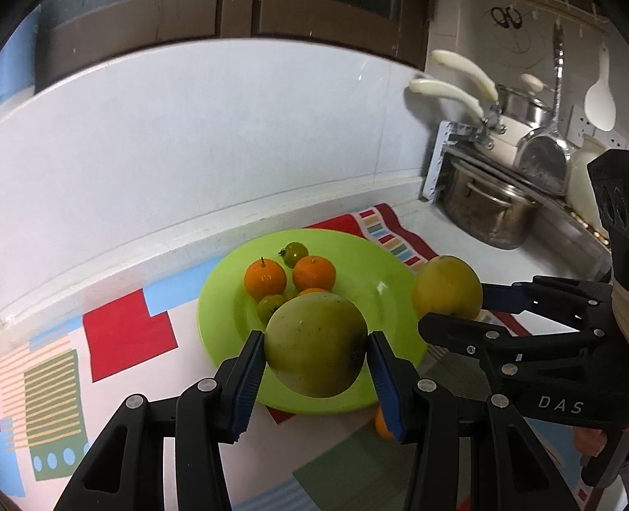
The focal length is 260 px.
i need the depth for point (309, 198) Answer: Around 336 mm.
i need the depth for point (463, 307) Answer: Around 132 mm.
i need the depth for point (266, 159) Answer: Around 273 mm.
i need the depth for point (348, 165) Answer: Around 350 mm.
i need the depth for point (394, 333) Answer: Around 219 mm.
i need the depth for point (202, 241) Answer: Around 264 mm.
